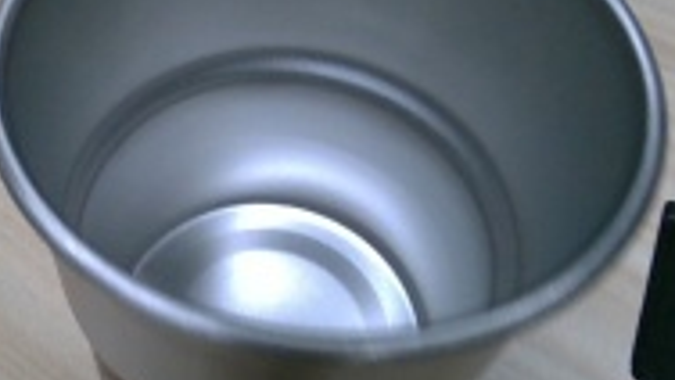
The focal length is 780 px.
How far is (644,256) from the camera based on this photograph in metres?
0.185

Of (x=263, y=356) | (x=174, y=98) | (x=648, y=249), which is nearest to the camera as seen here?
(x=263, y=356)

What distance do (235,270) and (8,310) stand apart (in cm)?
4.8

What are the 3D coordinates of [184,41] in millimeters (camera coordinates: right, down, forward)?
(-26, -25, 128)

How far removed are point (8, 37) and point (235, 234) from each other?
7.9 cm

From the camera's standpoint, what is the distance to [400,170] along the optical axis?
0.477 ft

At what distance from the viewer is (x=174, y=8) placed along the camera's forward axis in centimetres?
12.3

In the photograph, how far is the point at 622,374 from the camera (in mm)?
168

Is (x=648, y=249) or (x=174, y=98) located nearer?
(x=174, y=98)

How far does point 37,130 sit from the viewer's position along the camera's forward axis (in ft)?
0.321

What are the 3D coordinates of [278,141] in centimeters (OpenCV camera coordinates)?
(-1.2, -0.9, 14.9)

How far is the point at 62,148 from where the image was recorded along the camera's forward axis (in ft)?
0.361

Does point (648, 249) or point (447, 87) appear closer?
point (447, 87)

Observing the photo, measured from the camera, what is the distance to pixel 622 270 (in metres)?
0.183

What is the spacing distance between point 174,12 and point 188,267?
0.054 metres

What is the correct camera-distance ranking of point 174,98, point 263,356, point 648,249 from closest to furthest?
point 263,356 → point 174,98 → point 648,249

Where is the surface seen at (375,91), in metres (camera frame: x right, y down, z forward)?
(0.006, -0.017, 0.140)

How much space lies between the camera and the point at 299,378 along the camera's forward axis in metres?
0.079

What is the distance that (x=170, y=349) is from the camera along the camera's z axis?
0.255ft

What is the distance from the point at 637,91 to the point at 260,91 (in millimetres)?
66

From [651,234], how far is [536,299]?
0.122 m

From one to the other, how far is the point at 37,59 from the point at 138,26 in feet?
0.082
